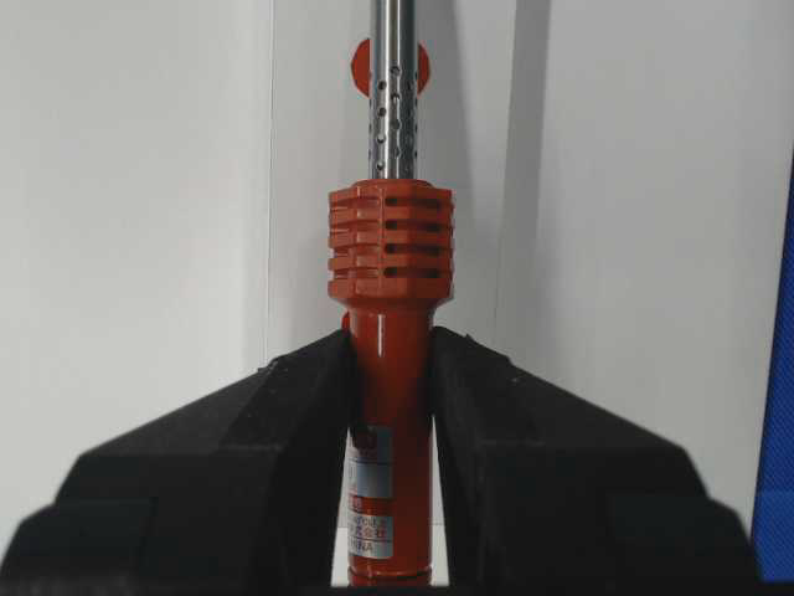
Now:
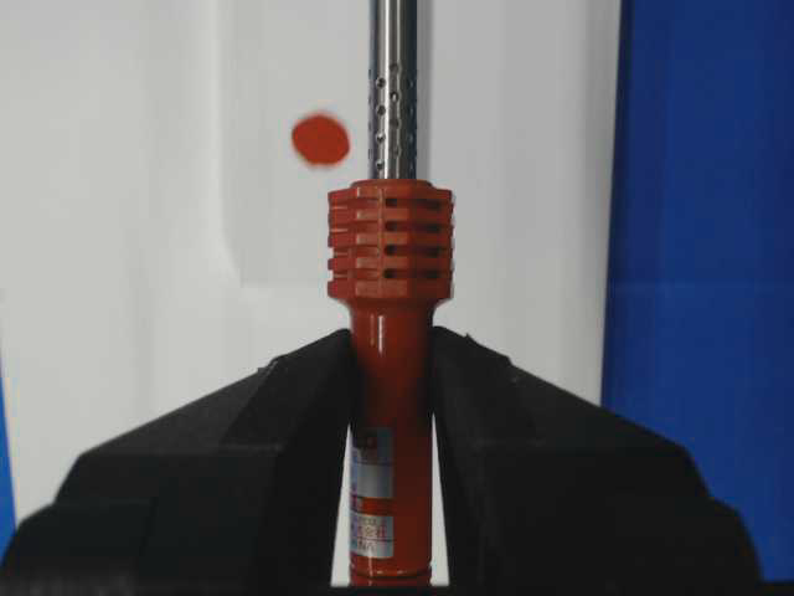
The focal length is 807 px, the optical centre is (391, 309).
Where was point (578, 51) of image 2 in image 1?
[734, 163]
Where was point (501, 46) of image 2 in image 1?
[630, 156]
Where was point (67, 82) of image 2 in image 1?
[39, 204]
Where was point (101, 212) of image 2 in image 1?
[83, 373]
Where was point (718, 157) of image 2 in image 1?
out of view
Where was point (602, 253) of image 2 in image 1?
[749, 427]
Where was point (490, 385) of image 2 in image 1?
on the gripper
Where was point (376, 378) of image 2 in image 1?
moved
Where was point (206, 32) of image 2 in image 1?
[228, 138]
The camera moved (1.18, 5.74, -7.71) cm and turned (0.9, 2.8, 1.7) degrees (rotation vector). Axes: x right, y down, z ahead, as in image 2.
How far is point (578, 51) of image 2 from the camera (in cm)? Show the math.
Same point in image 1: (734, 163)
Lens distortion: small
Corrected for the turn = (734, 163) rotated by (-0.9, -2.8, -1.7) degrees = (683, 169)
Disparity in y = 169 − 51 = 118 px
Pixels from centre = 169 − 309 = -140 px
Depth = (focal length × move down − pixels from centre × move ahead) ÷ disparity = (807 × 5.74 − (-140) × (-7.71)) ÷ 118 = (4632.18 − 1079.4) ÷ 118 = 3552.78 ÷ 118 = 30.1 cm
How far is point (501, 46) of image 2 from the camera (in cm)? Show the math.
Same point in image 1: (630, 156)
Lens distortion: small
Corrected for the turn = (630, 156) rotated by (-0.9, -2.8, -1.7) degrees = (583, 165)
Disparity in y = 165 − 46 = 119 px
Pixels from centre = 165 − 309 = -144 px
Depth = (focal length × move down − pixels from centre × move ahead) ÷ disparity = (807 × 5.74 − (-144) × (-7.71)) ÷ 119 = (4632.18 − 1110.24) ÷ 119 = 3521.94 ÷ 119 = 29.6 cm
